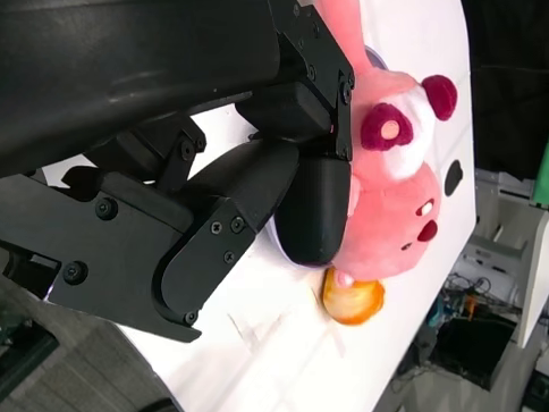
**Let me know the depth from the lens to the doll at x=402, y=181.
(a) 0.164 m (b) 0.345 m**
b

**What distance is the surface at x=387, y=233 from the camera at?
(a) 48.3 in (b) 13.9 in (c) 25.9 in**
b

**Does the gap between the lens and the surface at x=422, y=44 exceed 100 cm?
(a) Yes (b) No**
b

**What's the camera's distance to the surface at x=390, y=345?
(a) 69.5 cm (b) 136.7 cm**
a

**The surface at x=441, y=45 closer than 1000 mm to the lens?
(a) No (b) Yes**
b

